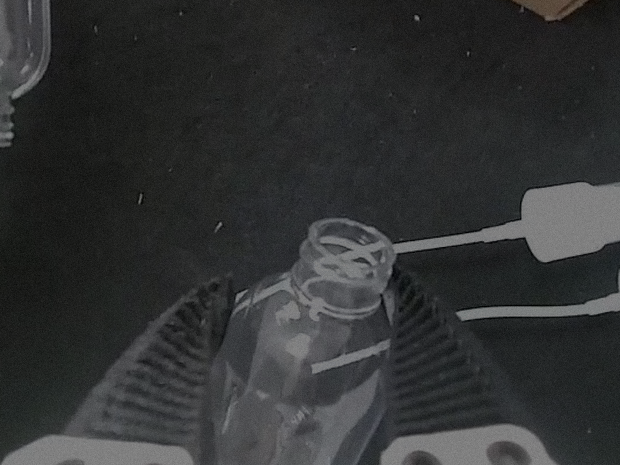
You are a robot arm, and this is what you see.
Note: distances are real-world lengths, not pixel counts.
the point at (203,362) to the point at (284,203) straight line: 8.4 centimeters
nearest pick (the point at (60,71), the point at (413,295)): the point at (413,295)
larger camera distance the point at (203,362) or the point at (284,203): the point at (284,203)
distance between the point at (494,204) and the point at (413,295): 7.3 centimeters
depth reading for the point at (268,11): 17.2 centimeters
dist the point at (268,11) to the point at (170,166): 6.1 centimeters
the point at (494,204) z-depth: 17.4 centimeters
